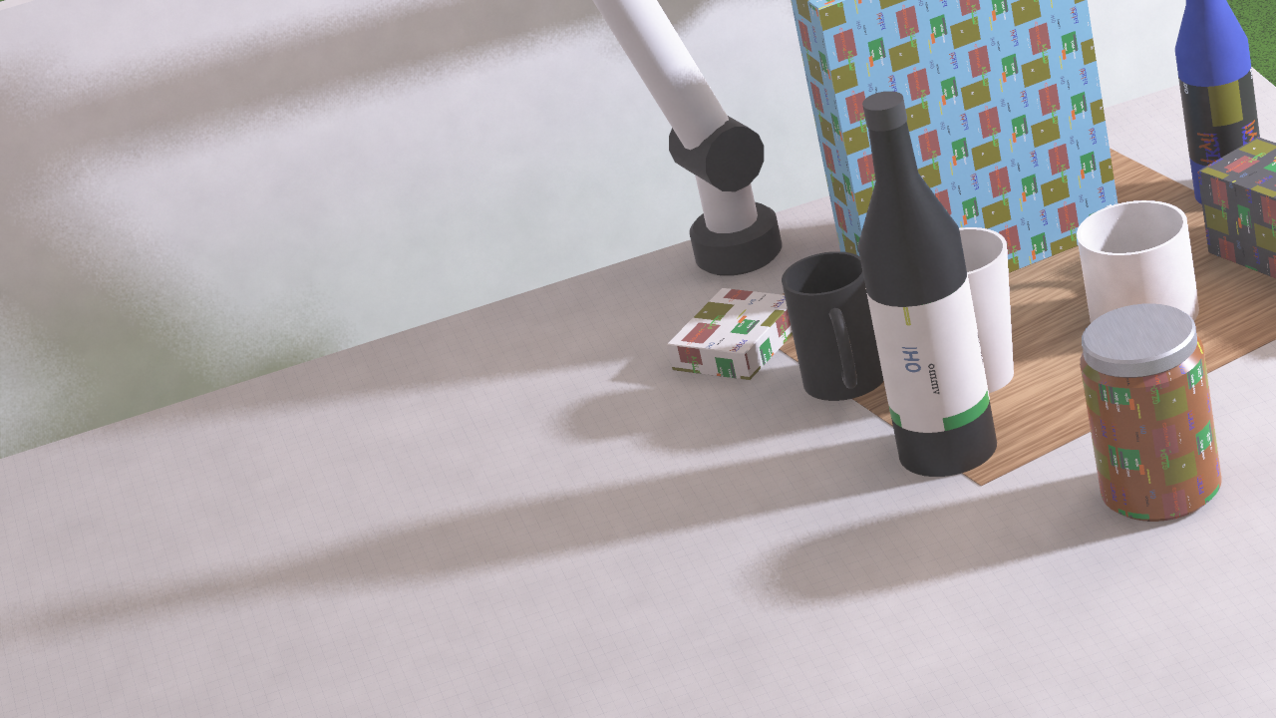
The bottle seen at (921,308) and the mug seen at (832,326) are 0.18 metres apart.
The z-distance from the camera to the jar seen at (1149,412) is 2.36 metres.
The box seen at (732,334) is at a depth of 2.72 metres.
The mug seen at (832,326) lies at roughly 2.61 metres from the camera.
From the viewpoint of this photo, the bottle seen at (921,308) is 2.45 metres away.
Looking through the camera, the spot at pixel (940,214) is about 2.44 metres away.
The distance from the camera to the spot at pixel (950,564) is 2.42 metres.
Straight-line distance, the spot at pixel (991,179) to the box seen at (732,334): 0.25 metres.
